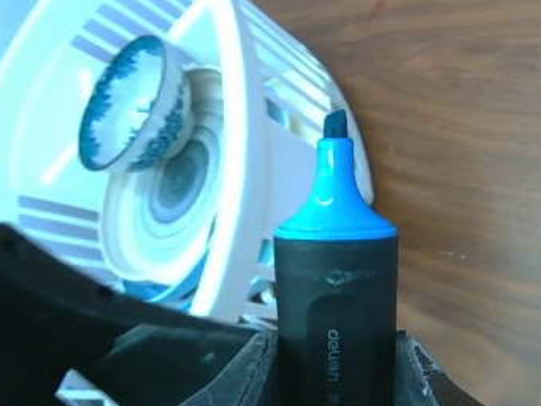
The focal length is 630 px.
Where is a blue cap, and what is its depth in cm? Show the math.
Position in the image: (337, 213)
Edges: (336, 138), (336, 240)
Span in pixels = 240 - 138 = 102 px
Real span: about 2.2 cm
Depth = focal length * real span / span in pixels = 630 * 2.2 / 102 = 13.6 cm
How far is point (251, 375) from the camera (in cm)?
11.3
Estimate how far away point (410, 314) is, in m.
0.418
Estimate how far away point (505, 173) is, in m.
0.391
